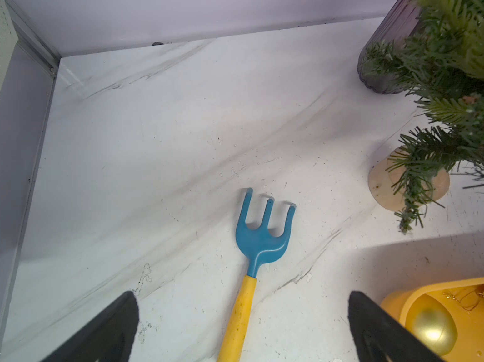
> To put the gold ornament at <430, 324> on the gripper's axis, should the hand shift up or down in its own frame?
down
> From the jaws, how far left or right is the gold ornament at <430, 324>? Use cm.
19.4 centimetres right
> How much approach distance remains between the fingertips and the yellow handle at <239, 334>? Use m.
0.081 metres
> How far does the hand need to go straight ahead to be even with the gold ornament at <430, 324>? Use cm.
7.2 centimetres
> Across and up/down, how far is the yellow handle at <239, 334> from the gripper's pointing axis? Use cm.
0.8 centimetres left, 16.7 centimetres down
